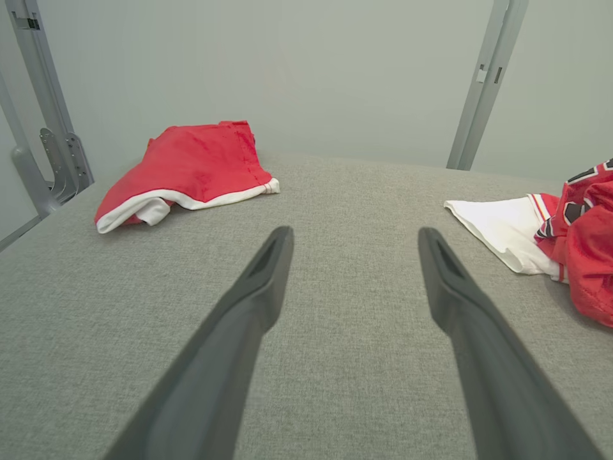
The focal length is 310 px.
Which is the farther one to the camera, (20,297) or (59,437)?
(20,297)

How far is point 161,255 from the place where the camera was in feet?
0.899

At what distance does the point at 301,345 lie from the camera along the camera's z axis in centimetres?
21.0

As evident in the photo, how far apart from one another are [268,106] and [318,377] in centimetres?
61.0

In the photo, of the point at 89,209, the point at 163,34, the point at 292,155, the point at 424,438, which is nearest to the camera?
the point at 424,438

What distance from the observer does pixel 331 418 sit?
0.583 ft

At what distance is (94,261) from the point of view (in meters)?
0.267

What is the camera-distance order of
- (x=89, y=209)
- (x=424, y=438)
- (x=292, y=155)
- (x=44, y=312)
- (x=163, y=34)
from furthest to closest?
(x=163, y=34)
(x=292, y=155)
(x=89, y=209)
(x=44, y=312)
(x=424, y=438)

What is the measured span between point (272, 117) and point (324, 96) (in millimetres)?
123

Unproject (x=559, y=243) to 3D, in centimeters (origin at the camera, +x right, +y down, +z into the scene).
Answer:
(22.0, 1.2, 24.5)

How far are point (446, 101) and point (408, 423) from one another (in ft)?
2.019

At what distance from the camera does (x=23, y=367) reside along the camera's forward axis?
0.649 feet

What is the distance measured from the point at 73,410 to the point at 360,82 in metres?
0.635

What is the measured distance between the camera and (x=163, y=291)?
24.5cm

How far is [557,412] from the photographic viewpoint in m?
0.051

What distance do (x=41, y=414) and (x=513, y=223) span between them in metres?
0.402

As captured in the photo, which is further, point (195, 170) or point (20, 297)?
point (195, 170)

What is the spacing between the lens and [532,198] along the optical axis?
348 mm

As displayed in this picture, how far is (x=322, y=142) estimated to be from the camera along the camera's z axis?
2.323 ft

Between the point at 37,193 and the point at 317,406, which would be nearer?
the point at 317,406

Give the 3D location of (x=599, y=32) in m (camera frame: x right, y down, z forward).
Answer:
(0.529, -0.359, 0.474)

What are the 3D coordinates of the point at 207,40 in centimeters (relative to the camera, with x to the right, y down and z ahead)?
(-19.2, -37.1, 61.8)

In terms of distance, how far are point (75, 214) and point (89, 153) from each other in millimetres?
589
